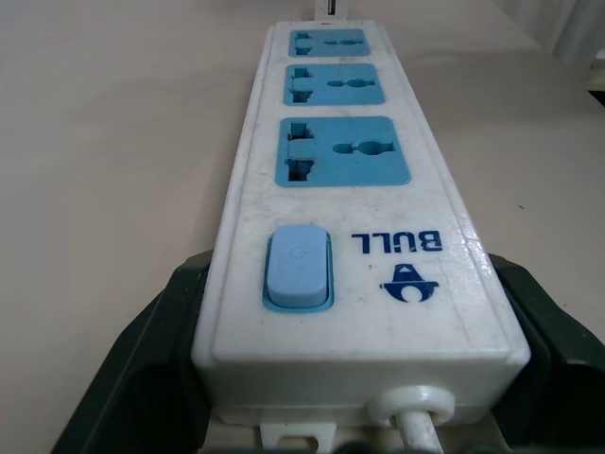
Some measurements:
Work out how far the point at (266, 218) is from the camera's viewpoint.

about 8.0 cm

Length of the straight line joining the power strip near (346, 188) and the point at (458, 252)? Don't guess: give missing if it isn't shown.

about 2.8 cm

